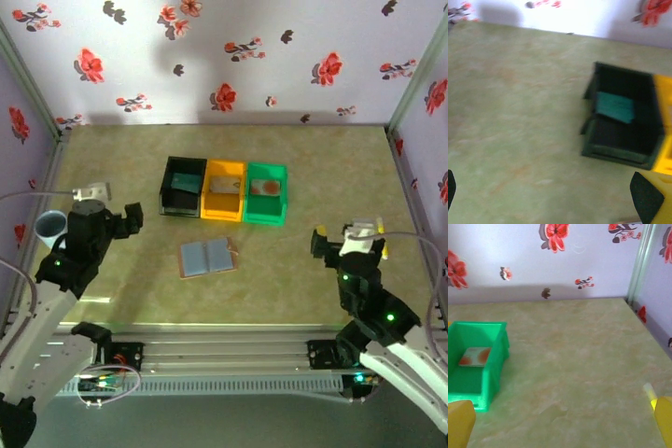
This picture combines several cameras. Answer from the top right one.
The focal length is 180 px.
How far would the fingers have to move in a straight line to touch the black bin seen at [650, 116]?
roughly 30.0 cm
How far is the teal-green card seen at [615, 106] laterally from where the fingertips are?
right 15.1 cm
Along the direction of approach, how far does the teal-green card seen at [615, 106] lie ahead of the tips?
roughly 27.6 cm
